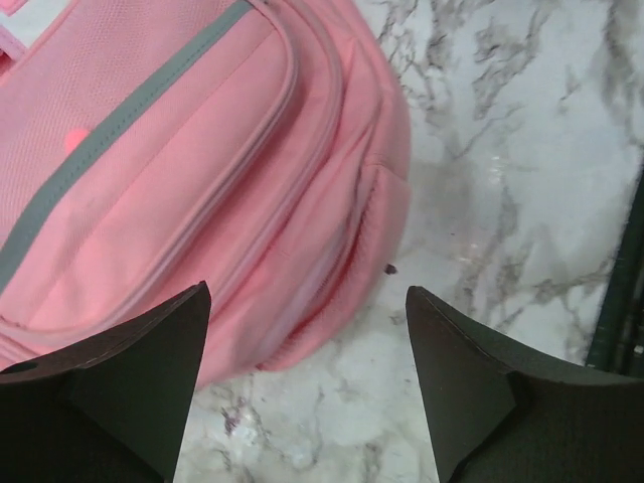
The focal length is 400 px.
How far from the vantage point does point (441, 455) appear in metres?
0.108

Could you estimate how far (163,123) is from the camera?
0.192 m

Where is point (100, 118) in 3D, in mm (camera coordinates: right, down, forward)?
(-112, -64, 195)

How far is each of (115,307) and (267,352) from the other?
78 millimetres

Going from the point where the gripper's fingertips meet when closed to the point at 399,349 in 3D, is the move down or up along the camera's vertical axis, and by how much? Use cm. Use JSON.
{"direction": "down", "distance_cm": 5.1}

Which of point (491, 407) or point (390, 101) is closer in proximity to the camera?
point (491, 407)

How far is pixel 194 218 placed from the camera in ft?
0.625

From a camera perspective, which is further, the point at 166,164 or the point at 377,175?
the point at 377,175

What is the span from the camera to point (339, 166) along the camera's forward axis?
213mm

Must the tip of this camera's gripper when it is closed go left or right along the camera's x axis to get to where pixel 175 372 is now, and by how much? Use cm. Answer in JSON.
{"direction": "left", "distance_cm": 3.7}

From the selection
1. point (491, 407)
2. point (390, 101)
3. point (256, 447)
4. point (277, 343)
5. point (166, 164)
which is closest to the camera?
point (491, 407)

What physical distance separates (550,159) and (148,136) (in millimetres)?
254

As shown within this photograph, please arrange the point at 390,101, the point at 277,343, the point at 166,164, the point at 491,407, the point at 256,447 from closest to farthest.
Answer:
the point at 491,407
the point at 166,164
the point at 277,343
the point at 390,101
the point at 256,447

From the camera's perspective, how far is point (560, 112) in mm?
272

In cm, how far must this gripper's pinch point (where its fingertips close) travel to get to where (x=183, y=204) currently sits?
8.3

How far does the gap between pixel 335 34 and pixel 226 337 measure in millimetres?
192

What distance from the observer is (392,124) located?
23.5 cm

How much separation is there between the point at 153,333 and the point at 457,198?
22.5cm

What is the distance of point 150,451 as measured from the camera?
3.87 inches

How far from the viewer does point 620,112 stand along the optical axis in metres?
0.270

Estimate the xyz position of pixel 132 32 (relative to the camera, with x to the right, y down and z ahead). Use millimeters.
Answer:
(-103, -114, 209)

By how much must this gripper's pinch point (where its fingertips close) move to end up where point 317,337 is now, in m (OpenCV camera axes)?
(0.002, 0.032, 0.073)

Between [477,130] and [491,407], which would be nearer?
[491,407]

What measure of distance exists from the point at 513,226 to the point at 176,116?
221mm

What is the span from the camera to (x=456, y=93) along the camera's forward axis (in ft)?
0.907

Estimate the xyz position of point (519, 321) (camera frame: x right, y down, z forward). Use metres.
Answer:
(0.130, 0.050, 0.263)

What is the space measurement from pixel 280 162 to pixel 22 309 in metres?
0.144
